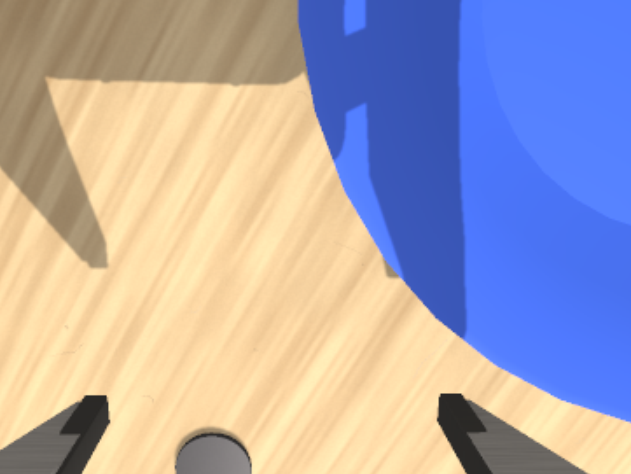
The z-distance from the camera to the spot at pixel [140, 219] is 130 mm.
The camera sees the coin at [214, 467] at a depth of 146 mm.
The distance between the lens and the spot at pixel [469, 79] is 122 mm.
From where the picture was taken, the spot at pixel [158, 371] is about 140 mm away.
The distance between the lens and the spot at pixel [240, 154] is 128 mm.
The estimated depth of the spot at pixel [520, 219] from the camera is 128 mm.
